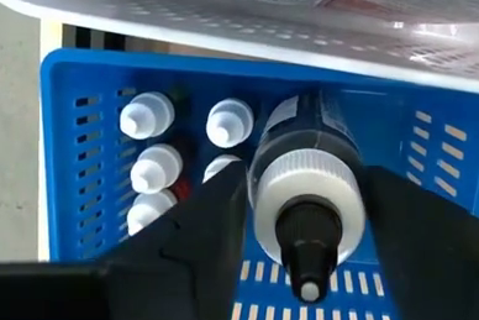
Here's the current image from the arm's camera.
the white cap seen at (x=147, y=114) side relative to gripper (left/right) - left
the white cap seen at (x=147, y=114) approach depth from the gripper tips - 4.3 cm
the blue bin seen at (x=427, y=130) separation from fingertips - 7.7 cm
